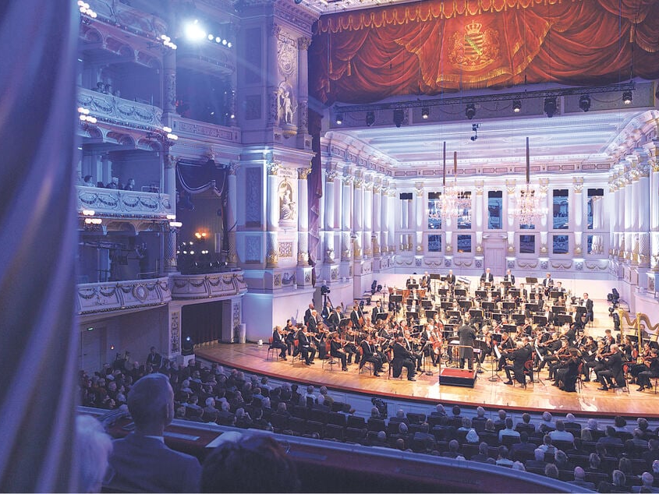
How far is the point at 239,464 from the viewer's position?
1516mm

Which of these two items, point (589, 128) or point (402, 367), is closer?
point (402, 367)

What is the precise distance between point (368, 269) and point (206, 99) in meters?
15.7

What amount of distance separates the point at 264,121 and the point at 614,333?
698 inches

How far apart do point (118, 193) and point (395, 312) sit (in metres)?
13.6

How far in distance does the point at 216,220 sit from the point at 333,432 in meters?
15.5

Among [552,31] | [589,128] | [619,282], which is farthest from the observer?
[619,282]

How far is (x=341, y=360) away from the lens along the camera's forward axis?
18105 mm

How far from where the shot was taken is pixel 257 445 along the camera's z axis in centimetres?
156

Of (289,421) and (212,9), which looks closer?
(289,421)

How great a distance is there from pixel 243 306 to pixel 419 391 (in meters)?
9.46

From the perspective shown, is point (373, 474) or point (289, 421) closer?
point (373, 474)

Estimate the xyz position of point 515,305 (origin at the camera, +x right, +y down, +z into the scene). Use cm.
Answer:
(797, 252, 2245)

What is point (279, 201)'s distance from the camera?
22.3 meters

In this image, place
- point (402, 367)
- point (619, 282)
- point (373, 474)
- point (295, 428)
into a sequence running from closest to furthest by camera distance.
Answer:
point (373, 474)
point (295, 428)
point (402, 367)
point (619, 282)

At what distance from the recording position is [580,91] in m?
20.0

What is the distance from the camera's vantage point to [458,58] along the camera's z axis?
20986mm

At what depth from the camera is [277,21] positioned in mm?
21827

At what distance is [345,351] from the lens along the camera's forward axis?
17.6 meters

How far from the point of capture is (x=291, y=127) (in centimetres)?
2224

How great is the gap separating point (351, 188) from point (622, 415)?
20554 mm

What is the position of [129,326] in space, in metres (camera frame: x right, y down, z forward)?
(-7.07, 2.83, 18.95)

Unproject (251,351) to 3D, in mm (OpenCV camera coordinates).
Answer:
(-2992, 4002, 20426)
